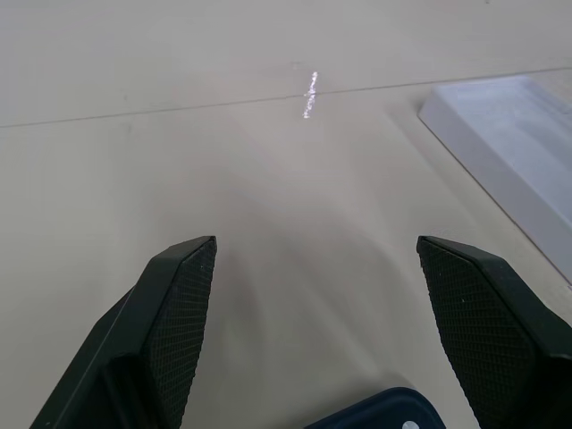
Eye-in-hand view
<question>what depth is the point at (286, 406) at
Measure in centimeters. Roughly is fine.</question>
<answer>~11 cm</answer>
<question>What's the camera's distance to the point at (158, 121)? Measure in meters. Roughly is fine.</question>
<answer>~0.17 m</answer>
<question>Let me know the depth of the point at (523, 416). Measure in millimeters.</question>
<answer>~60 mm</answer>
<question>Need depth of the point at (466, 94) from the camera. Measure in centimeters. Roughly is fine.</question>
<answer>~21 cm</answer>
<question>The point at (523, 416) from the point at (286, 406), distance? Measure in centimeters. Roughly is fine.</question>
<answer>~6 cm</answer>
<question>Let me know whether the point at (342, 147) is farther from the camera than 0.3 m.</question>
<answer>no</answer>
